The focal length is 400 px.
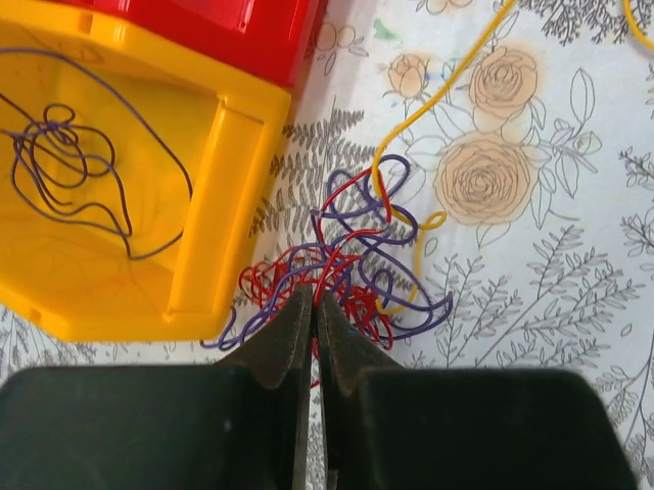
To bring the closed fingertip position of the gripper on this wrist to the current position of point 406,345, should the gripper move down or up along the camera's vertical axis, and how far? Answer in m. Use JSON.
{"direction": "down", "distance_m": 0.028}

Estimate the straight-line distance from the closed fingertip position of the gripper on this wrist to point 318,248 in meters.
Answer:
0.052

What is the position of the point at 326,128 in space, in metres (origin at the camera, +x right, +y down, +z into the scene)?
(0.004, -0.058, 0.192)

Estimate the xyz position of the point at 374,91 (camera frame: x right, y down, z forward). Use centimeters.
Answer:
(2.5, -7.2, 18.3)

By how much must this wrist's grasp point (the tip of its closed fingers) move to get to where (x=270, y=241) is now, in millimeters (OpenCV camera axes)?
(-24, -22, 59)

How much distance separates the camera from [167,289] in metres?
0.203

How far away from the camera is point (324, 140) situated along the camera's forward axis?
0.634ft

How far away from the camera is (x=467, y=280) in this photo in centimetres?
17.9

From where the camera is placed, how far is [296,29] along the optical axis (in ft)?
0.524

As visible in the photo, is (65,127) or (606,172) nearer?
(606,172)

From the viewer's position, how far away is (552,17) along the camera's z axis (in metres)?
0.157

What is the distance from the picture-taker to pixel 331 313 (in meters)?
0.114

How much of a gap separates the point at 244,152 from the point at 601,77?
144mm

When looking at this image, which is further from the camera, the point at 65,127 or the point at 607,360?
the point at 65,127

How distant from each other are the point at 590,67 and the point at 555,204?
5.4 cm

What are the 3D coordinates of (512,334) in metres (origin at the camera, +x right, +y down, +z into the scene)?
(0.085, 0.038, 0.175)

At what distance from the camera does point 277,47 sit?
0.158 meters

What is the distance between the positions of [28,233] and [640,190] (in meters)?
0.286

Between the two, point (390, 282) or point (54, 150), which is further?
point (54, 150)

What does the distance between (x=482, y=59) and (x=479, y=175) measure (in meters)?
0.048

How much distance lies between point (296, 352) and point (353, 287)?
0.359 ft

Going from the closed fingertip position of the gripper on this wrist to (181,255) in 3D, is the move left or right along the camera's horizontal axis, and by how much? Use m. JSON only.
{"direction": "left", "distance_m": 0.059}

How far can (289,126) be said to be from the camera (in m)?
0.198

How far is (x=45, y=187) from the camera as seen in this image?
22.5 centimetres

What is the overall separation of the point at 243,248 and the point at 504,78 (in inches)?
5.27
